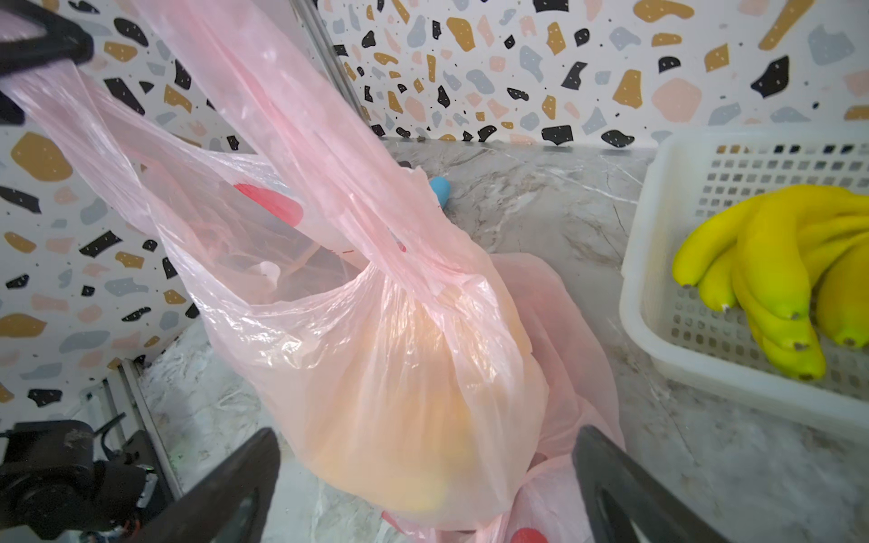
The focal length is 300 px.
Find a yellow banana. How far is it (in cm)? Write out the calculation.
Pixel: (713, 236)
Edges: (675, 280), (746, 200)
Apparent size = sqrt((746 - 675)^2 + (280 - 200)^2) = 107 px
Real size: about 10.9 cm
Distance = focal length * real size / apparent size = 300 * 10.9 / 107 = 30.6 cm
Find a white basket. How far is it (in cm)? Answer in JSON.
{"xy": [713, 166], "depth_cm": 32.5}
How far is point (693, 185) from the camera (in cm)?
33.7
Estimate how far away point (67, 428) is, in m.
0.34
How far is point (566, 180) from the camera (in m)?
0.49
